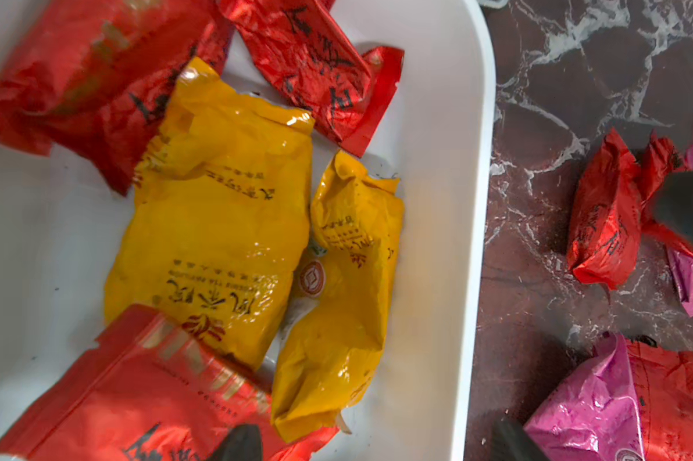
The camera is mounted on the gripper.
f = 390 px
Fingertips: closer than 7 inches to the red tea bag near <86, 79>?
Yes.

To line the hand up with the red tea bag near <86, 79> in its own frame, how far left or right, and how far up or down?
3.3 inches left; 2.8 inches up.

